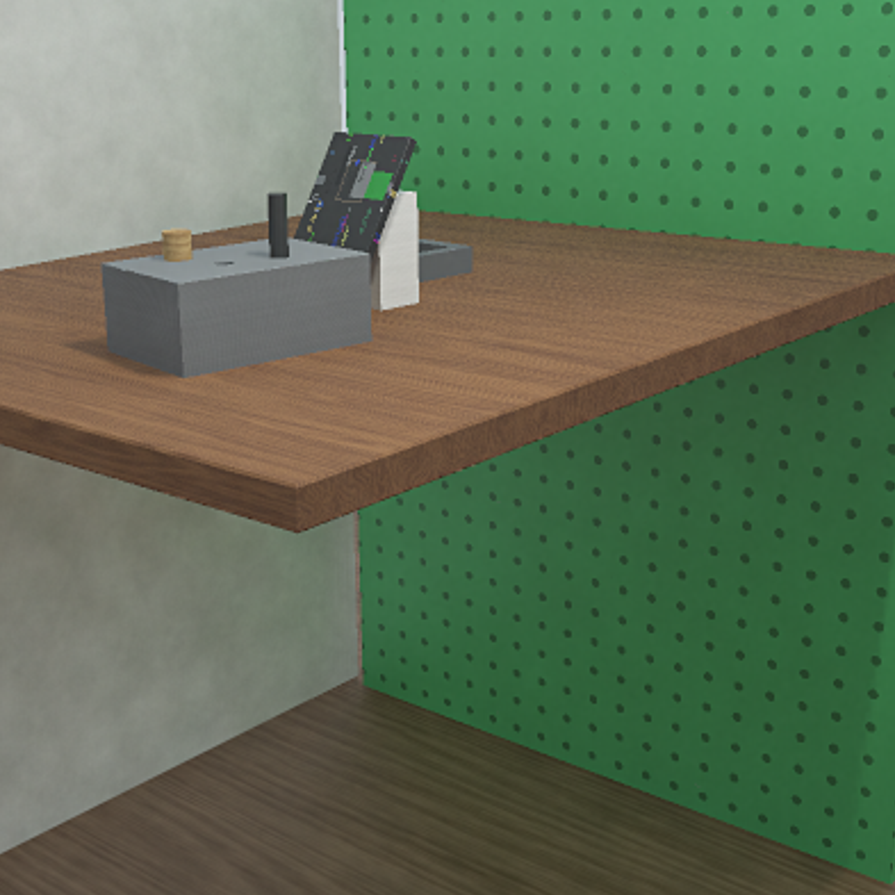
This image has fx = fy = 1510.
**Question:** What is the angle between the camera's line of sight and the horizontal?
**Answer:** 17 degrees

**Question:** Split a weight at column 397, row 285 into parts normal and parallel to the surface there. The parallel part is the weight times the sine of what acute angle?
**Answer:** 90 degrees

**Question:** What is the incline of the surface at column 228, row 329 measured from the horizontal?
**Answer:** 90 degrees

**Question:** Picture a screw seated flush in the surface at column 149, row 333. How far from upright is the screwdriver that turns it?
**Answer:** 90 degrees

